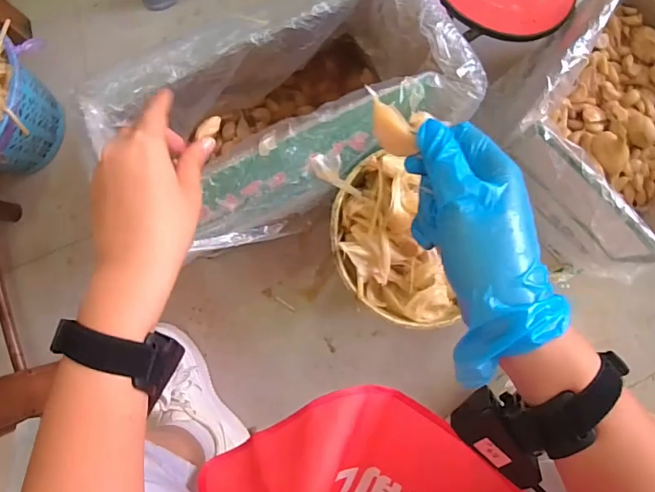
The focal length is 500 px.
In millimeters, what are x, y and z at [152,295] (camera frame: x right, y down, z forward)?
(-102, 29, 279)

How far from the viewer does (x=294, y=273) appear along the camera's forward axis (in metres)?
0.800

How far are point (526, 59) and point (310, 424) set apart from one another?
527mm

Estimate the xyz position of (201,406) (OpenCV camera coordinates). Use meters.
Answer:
(-0.187, 0.242, 0.708)

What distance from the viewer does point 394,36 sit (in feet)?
1.856

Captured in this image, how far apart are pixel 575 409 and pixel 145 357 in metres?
0.241

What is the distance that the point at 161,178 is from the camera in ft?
0.960

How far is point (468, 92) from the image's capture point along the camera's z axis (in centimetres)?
51.2

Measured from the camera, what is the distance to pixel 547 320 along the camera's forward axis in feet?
0.752

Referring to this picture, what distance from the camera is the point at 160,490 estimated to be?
1.205ft

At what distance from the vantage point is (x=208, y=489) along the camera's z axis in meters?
0.432

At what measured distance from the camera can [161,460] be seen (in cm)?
40.7

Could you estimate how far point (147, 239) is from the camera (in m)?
0.280

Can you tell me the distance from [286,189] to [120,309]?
32.4 centimetres

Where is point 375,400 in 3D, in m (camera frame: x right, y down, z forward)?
(0.053, 0.167, 0.523)
